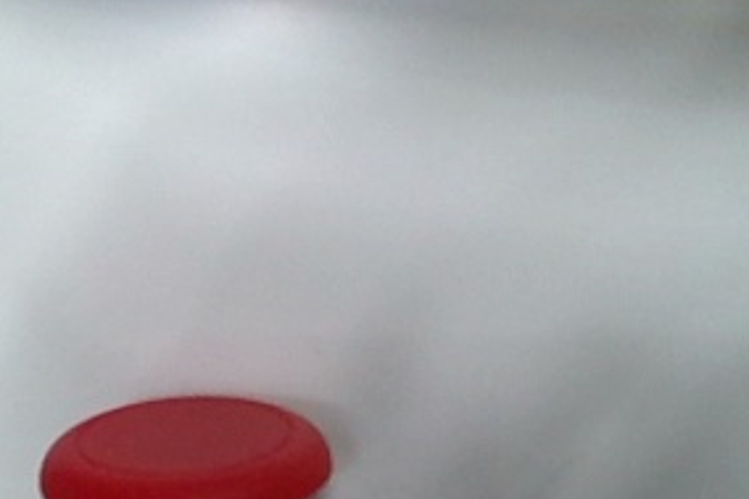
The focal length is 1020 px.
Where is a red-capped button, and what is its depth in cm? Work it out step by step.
Location: (191, 476)
Endpoints: (40, 479), (325, 479)
Span in pixels = 325 - 40 = 285 px
Real span ~ 3.8 cm
Depth = focal length * real span / span in pixels = 1020 * 3.8 / 285 = 13.6 cm
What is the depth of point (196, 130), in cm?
14.5
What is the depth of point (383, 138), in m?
0.143
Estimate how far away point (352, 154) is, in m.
0.144
